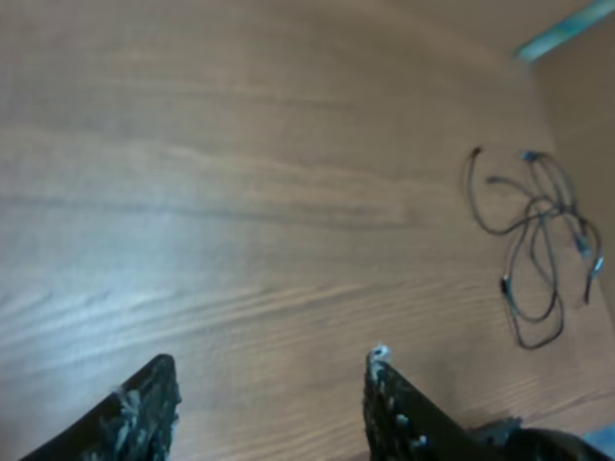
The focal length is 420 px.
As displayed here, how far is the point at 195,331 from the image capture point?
41.8 cm

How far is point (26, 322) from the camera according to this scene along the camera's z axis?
0.339 meters

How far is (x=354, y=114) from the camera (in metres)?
0.648

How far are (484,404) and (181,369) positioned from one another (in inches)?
17.97

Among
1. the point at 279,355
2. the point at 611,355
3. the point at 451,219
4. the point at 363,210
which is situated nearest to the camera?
the point at 279,355

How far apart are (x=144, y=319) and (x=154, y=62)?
11.84 inches

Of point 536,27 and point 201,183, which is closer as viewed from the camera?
point 201,183

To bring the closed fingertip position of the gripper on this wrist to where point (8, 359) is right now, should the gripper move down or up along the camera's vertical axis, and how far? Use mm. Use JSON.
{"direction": "down", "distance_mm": 73}

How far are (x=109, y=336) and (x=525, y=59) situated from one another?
3.647 ft

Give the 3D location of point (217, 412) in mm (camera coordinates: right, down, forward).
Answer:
(-90, 182, 407)

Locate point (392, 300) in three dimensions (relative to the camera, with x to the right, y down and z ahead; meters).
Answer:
(0.115, 0.095, 0.579)

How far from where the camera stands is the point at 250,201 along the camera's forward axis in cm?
49.9

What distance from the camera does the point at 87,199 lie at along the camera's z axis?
1.297 feet

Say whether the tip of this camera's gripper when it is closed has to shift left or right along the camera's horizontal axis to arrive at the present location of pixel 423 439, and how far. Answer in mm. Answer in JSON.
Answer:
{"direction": "right", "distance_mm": 25}

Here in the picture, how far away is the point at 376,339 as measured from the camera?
1.783 feet

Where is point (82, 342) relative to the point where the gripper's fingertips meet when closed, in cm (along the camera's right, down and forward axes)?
(-19.4, 6.7, 26.3)

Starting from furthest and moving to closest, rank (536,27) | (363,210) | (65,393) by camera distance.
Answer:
(536,27) → (363,210) → (65,393)

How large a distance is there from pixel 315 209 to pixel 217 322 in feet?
0.661

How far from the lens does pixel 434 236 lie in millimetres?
668

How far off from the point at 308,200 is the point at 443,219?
26.4 centimetres

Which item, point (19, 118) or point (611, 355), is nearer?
point (19, 118)

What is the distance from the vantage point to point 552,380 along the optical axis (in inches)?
28.64

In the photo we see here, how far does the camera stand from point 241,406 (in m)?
0.423

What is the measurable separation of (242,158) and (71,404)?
1.043 ft

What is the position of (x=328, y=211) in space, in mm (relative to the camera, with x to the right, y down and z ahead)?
(27, -25, 561)

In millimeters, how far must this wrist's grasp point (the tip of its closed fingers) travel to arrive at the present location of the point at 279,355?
384

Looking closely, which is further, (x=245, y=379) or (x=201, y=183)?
(x=201, y=183)
